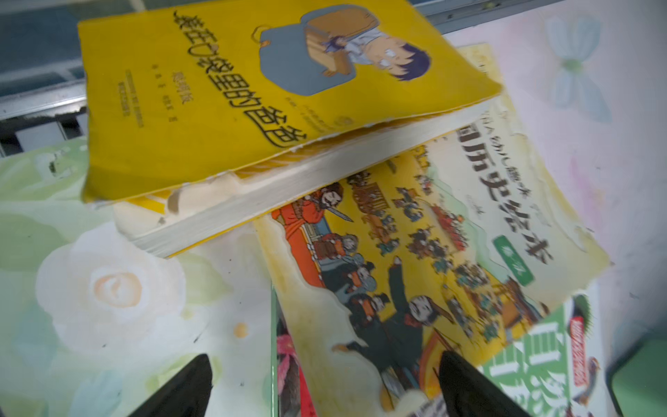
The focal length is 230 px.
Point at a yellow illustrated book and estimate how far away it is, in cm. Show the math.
Location: (221, 83)
Opposite edges: (89, 112), (456, 51)
Size in the image = √((456 - 89)² + (112 - 51)²) = 372 px
Physical size ≈ 20.4 cm
Distance = focal length × physical size / size in the image = 230 × 20.4 / 372 = 12.6 cm
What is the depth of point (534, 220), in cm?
16.2
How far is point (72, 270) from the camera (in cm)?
12.0
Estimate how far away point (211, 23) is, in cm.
13.5
